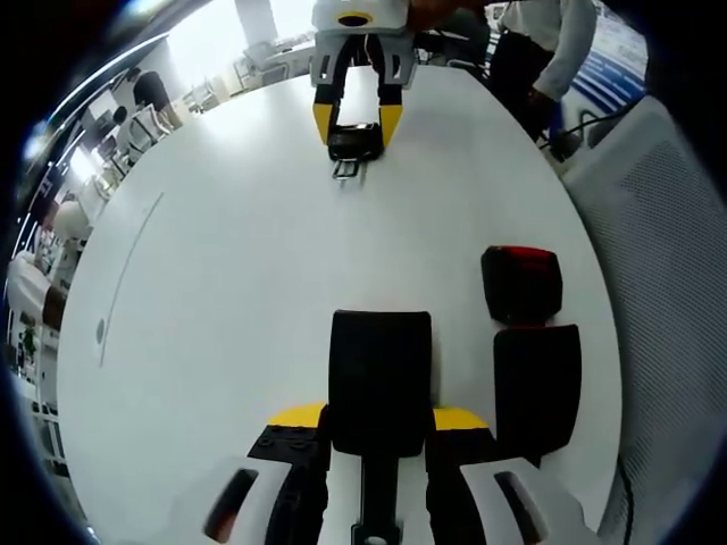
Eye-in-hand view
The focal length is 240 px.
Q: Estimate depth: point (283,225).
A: I'd say 0.196 meters.
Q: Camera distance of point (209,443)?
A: 0.124 meters from the camera.
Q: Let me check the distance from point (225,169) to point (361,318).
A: I'd say 0.300 meters.
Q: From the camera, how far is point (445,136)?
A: About 0.234 meters.
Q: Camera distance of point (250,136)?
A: 0.284 meters, roughly.
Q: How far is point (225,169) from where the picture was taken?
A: I'd estimate 0.252 meters.
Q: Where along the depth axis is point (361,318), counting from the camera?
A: The camera is 0.108 meters from point (361,318).
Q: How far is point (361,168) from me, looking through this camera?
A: I'd estimate 0.217 meters.
